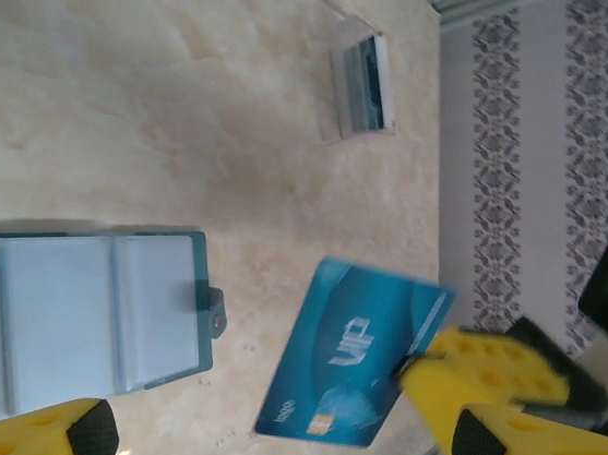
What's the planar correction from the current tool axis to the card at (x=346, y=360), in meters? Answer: right 0.024 meters and down 0.031 meters
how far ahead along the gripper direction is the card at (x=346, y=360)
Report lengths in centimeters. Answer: 6.0 centimeters
